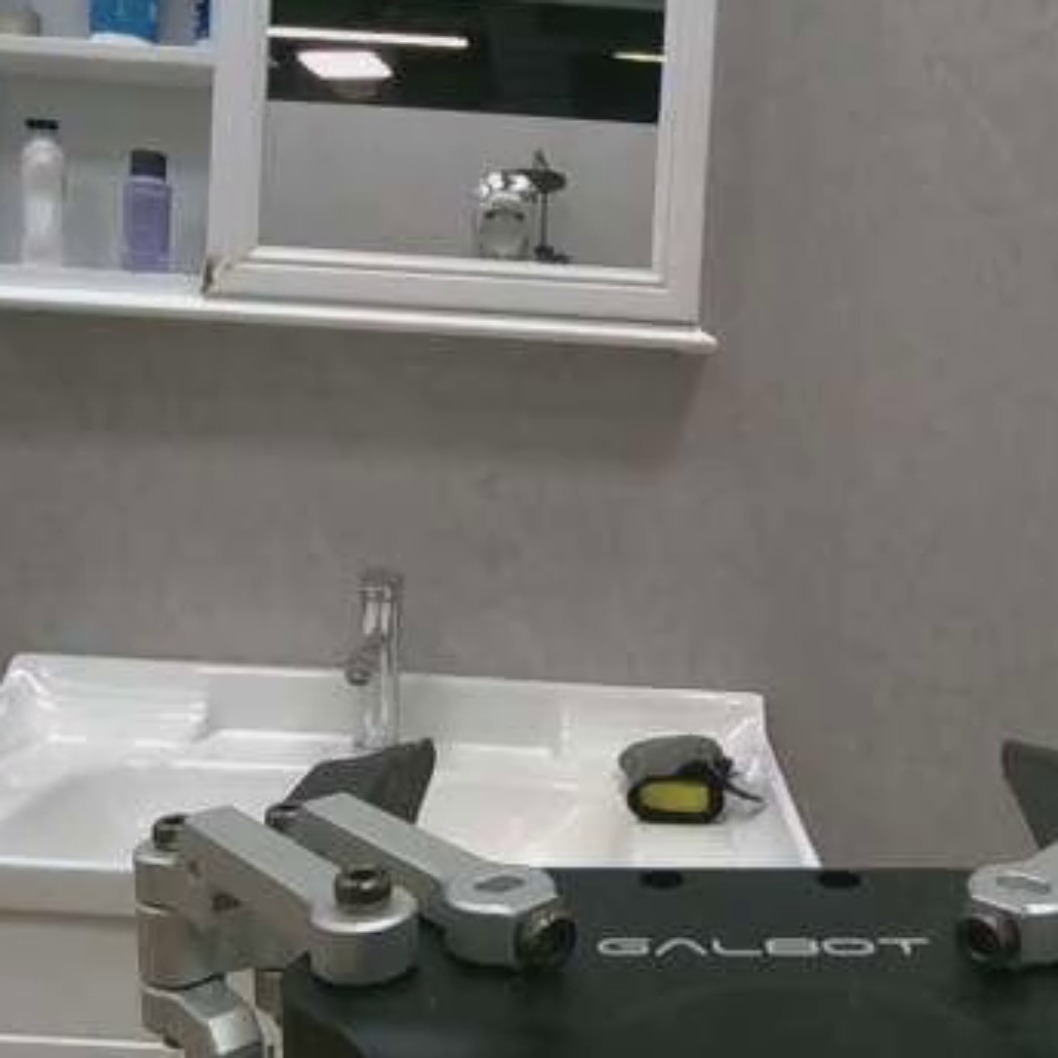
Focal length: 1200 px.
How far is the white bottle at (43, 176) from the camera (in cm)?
120.0
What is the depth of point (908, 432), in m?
1.292
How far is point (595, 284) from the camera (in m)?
1.155
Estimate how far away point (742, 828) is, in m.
1.052
